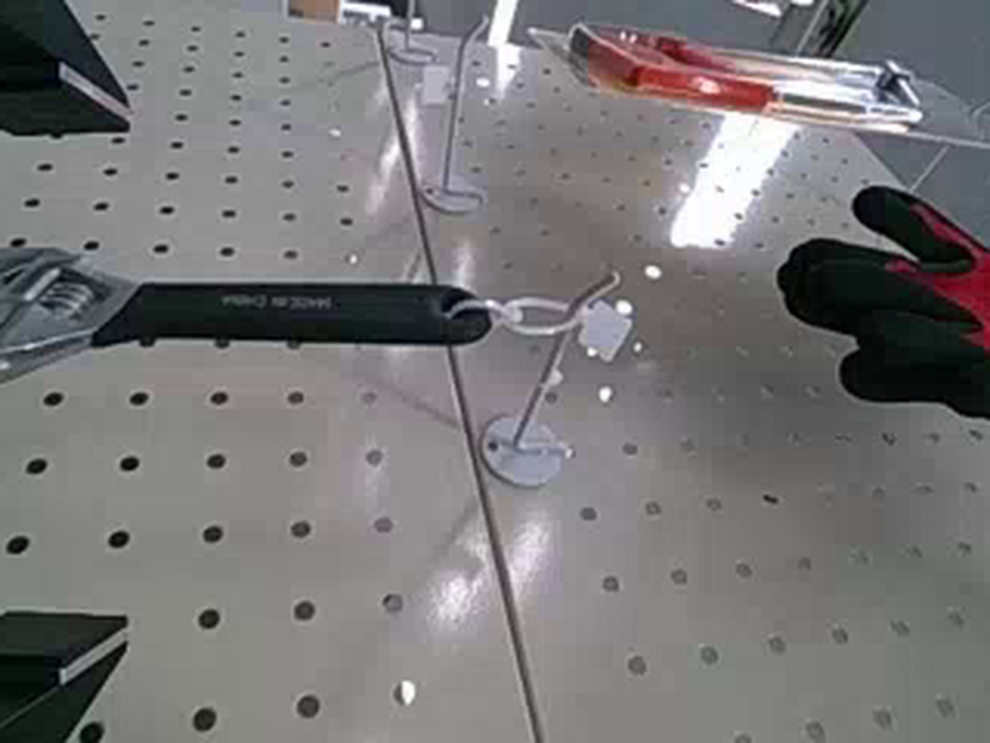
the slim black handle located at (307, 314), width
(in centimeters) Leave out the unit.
1.5
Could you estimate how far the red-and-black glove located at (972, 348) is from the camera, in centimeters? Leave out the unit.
22.2
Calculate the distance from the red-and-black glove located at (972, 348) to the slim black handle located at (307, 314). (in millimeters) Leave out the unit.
217
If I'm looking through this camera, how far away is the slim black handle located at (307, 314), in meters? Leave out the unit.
0.181
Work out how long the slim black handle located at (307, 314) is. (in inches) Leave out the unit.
3.9
